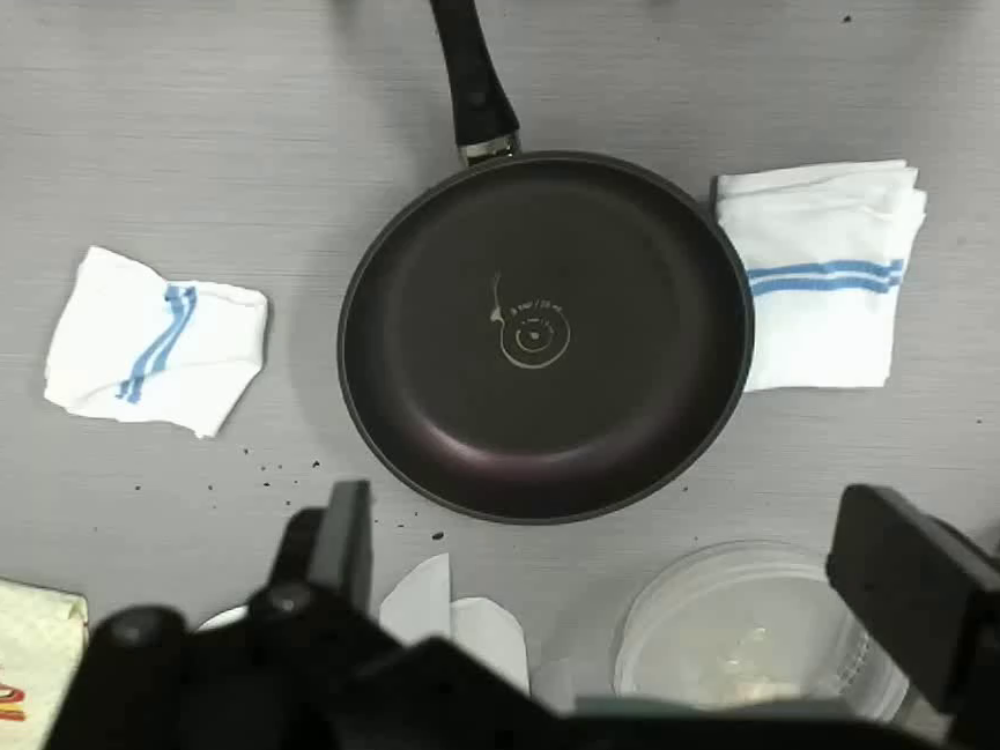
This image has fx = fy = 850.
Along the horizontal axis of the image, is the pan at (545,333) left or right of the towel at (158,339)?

Right.

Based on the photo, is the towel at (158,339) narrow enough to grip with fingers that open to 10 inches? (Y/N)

Y.

